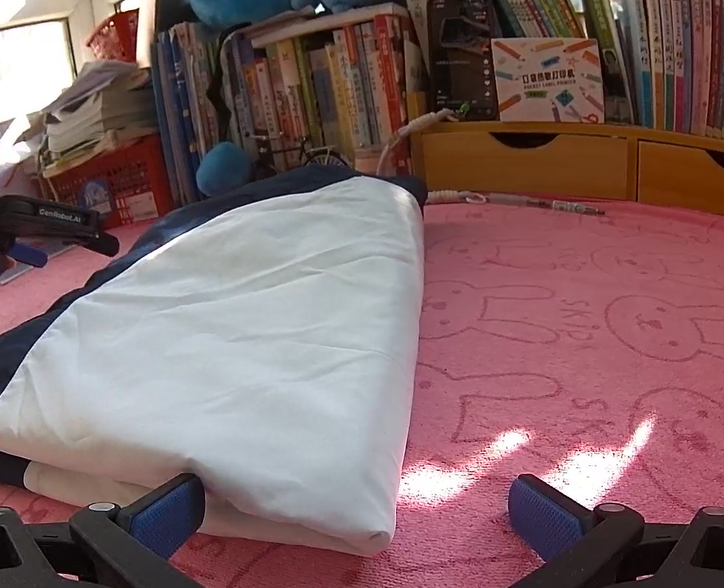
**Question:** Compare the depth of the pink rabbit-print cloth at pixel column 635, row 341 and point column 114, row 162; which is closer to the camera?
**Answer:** The pink rabbit-print cloth at pixel column 635, row 341

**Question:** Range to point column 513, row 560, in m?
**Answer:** Roughly 0.125 meters

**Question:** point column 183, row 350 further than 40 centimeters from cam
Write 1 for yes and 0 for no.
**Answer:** 0

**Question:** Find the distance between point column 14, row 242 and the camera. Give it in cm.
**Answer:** Roughly 29.7 centimeters

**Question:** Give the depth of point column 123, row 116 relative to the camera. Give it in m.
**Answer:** Roughly 0.617 meters

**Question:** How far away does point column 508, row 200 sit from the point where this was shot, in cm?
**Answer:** Roughly 49.0 centimeters

